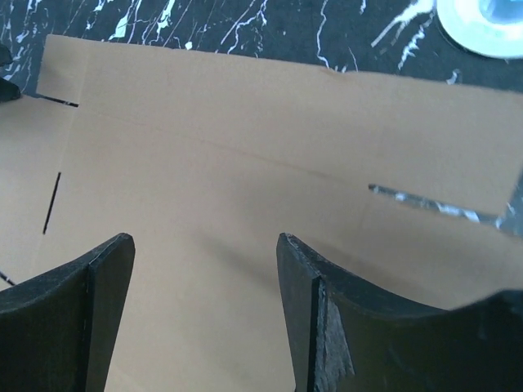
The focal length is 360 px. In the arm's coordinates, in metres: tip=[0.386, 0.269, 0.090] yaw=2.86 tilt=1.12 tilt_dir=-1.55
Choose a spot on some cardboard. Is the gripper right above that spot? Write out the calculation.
Cardboard: at (214, 151)
Where the gripper would land: (272, 245)
Offset right in the image ≈ -0.039 m
Offset up in the image ≈ 0.065 m
Image right, in the arm's axes = (cos(yaw), sin(yaw)) = (cos(2.86), sin(2.86)) = (-0.961, 0.278)
Image up, in the arm's axes = (-sin(yaw), cos(yaw)) = (-0.278, -0.961)
Move = offset right × image right + offset up × image up = -0.039 × (-0.961, 0.278) + 0.065 × (-0.278, -0.961) = (0.019, -0.073) m
New position = tip + move = (0.386, 0.269) + (0.019, -0.073) = (0.405, 0.196) m
Length of the move = √(0.019² + (-0.073)²) = 0.075 m
Lined up (within 0.02 m)? 0.075 ≥ 0.02, so no
